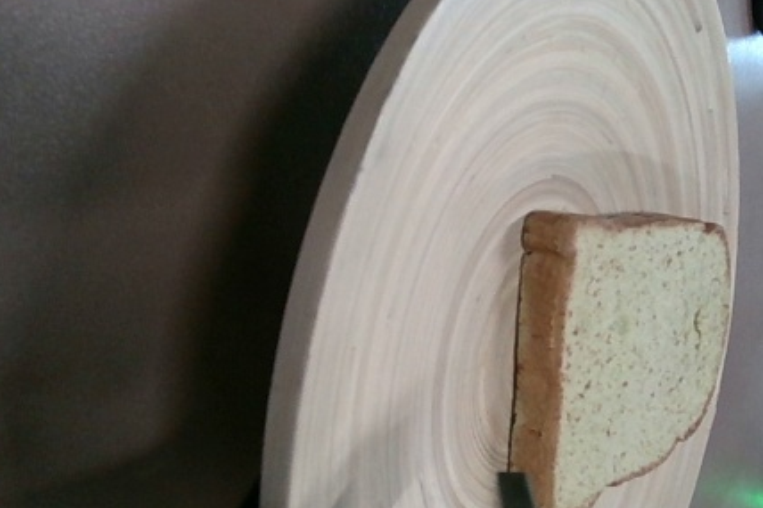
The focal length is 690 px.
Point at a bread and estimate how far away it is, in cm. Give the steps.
Position in the image: (623, 293)
Edge pixels: (614, 483), (629, 215)
Size in pixels = √((629 - 614)² + (483 - 215)²) = 268 px
True size ≈ 10.9 cm
Depth = focal length · true size / size in pixels = 690 · 10.9 / 268 = 28.1 cm
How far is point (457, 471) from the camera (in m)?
0.224
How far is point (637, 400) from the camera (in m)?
0.284
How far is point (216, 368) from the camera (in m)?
0.159
